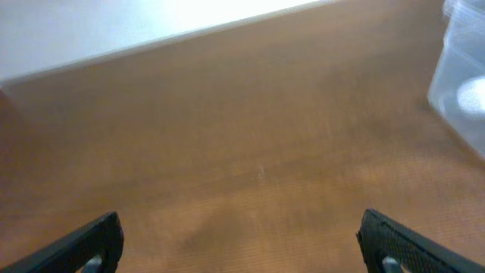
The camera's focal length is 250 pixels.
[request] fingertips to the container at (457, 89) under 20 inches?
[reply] Yes
